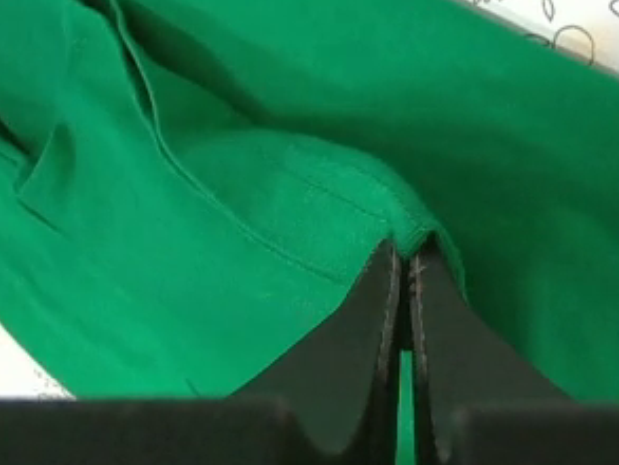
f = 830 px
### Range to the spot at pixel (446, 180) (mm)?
Roughly 182 mm.

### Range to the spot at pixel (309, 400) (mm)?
Roughly 81 mm.

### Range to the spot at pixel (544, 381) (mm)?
Roughly 85 mm.

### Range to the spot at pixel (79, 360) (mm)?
Roughly 335 mm.

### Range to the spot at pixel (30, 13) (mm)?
Roughly 280 mm.

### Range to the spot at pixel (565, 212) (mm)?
Roughly 163 mm.

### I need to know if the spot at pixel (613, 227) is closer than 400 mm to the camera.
Yes.

